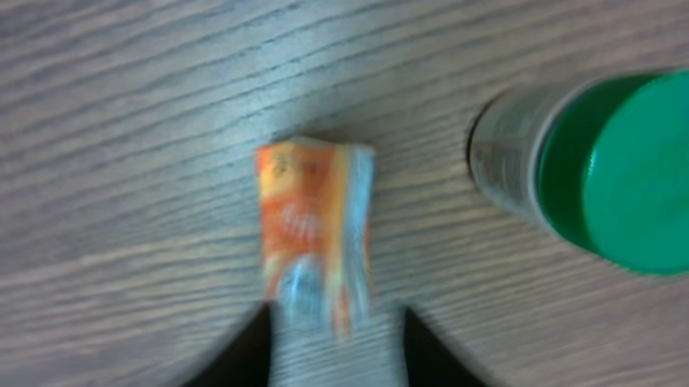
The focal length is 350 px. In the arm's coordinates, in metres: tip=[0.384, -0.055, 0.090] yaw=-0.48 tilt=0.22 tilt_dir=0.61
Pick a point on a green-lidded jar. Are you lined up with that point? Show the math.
Green-lidded jar: at (579, 141)
Spot straight below the gripper: (323, 216)
Error right in the picture ≈ 0.076 m
Error up in the picture ≈ 0.046 m
Picture right, in the arm's axes = (cos(yaw), sin(yaw)) = (cos(-0.48), sin(-0.48)) = (0.887, -0.462)
Picture up, in the arm's axes = (-sin(yaw), cos(yaw)) = (0.462, 0.887)
Move = error right * picture right + error up * picture up = 0.076 * (0.887, -0.462) + 0.046 * (0.462, 0.887) = (0.089, 0.006) m
Goal = tip + move = (0.384, -0.055) + (0.089, 0.006) = (0.473, -0.049) m
Length of the move = sqrt(0.089^2 + 0.006^2) = 0.089 m
Lined up (within 0.02 m)? 0.089 >= 0.02, so no
